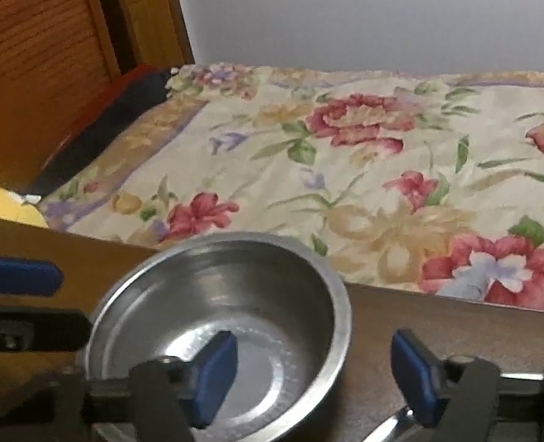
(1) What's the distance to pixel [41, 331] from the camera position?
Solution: Roughly 17.1 centimeters
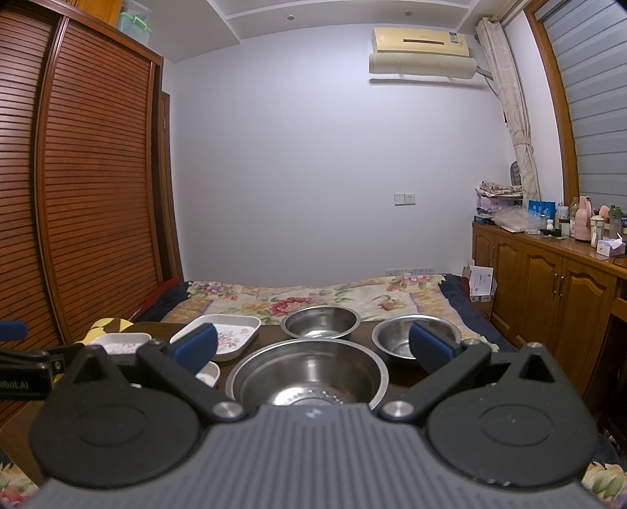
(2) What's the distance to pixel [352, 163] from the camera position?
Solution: Roughly 212.8 centimeters
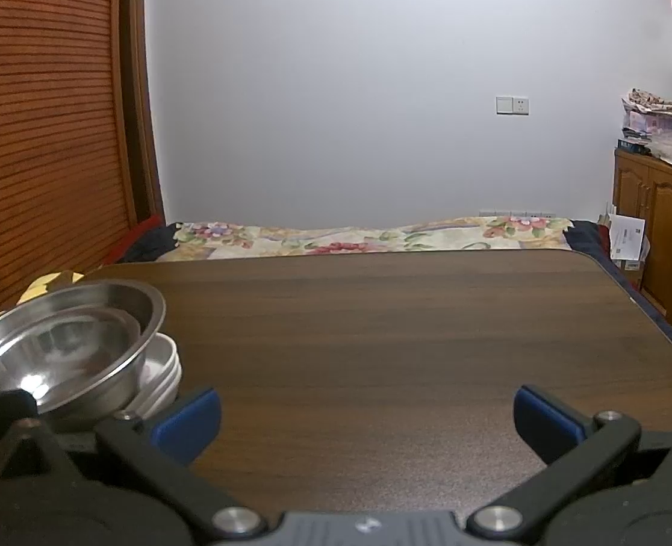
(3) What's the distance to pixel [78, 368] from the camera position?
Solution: Roughly 29.2 centimeters
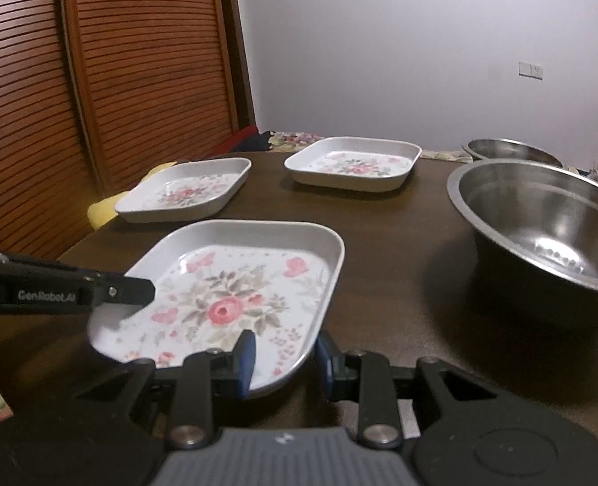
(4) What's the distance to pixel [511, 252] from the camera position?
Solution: Roughly 13.0 centimeters
